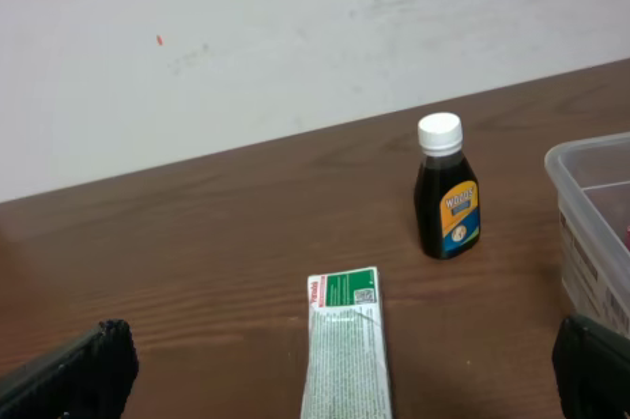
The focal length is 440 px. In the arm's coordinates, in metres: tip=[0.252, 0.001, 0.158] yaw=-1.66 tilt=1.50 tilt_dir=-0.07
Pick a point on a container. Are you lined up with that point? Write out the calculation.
Container: pixel (625, 173)
Where the gripper would land if lowered straight down: below the picture
Offset right in the picture: about 0.167 m
Offset up in the picture: about 0.175 m
Picture right, in the arm's axes = (cos(yaw), sin(yaw)) = (cos(-1.66), sin(-1.66)) = (-0.089, -0.996)
Picture up, in the arm's axes = (-sin(yaw), cos(yaw)) = (0.996, -0.089)
Move = offset right * picture right + offset up * picture up = 0.167 * (-0.089, -0.996) + 0.175 * (0.996, -0.089) = (0.159, -0.182) m
Goal = tip + move = (0.252, 0.001) + (0.159, -0.182) = (0.411, -0.181) m
Length of the move = sqrt(0.159^2 + (-0.182)^2) = 0.242 m
Lined up (within 0.02 m)? 0.242 >= 0.02, so no
